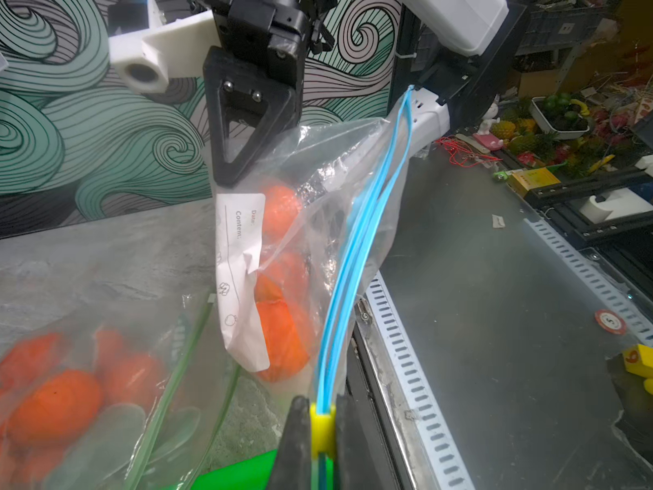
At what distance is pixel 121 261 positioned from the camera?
0.538m

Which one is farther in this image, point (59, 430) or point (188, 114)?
point (188, 114)

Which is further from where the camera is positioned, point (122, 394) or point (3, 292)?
point (3, 292)

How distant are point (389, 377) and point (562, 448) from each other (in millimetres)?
213

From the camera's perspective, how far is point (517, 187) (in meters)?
0.615

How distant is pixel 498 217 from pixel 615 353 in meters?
0.267

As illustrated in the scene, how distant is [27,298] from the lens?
49.3 cm

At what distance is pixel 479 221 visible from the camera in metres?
0.570

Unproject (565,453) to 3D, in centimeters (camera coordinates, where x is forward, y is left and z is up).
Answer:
(33.6, -28.9, -23.5)

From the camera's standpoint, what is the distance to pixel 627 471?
0.325 metres

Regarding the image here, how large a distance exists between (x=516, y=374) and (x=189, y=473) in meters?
0.449

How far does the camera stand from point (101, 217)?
67.9 centimetres

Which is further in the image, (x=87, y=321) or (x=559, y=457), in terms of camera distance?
(x=87, y=321)

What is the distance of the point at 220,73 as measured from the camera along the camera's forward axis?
19.6 centimetres

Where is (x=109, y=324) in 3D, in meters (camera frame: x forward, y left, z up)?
(0.456, 0.370, -0.127)

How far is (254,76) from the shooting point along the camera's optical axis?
20.0 cm

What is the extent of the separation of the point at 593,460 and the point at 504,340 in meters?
0.145

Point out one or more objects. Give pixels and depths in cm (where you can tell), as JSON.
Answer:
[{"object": "blue zip track", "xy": [349, 258]}, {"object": "white label", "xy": [239, 263], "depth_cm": 17.8}, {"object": "yellow slider", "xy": [321, 428], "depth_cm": 8.3}]
